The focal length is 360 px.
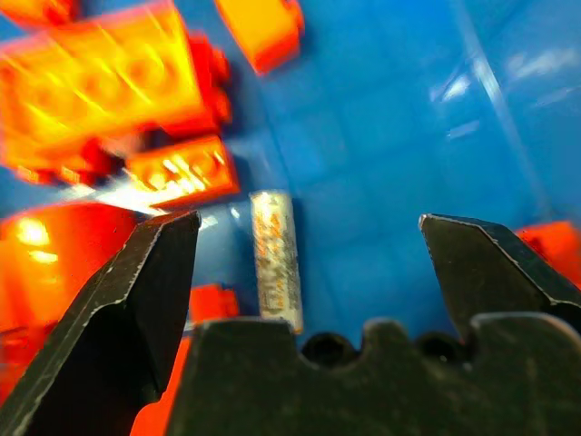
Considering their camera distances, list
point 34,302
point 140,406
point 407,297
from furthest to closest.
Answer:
point 407,297 > point 34,302 > point 140,406

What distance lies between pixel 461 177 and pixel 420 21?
0.059 metres

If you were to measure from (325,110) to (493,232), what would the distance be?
71mm

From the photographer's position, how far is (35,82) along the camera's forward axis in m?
0.100

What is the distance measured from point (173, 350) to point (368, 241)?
2.77 inches

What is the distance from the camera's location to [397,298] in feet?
0.384

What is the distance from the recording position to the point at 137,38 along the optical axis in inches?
3.95

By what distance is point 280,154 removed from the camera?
123 millimetres

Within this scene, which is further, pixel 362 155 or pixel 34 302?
pixel 362 155

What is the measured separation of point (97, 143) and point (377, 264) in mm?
96

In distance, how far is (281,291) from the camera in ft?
0.360

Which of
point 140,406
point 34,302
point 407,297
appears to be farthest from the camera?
point 407,297

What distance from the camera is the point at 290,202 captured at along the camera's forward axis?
0.116 meters

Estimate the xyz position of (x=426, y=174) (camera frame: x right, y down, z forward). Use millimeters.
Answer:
(48, -14, 122)

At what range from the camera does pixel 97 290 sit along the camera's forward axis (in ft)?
0.204

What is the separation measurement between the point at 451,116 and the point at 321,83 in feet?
0.154

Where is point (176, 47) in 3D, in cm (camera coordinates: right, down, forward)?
(-3.1, -4.8, 10.1)

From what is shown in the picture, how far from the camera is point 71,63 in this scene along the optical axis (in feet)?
0.328

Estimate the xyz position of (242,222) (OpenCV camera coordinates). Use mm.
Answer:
(-14, 2, 121)

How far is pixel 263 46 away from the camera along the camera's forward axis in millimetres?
118

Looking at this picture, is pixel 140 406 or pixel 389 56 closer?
pixel 140 406

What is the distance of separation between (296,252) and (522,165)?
0.082 m

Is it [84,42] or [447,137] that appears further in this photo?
[447,137]
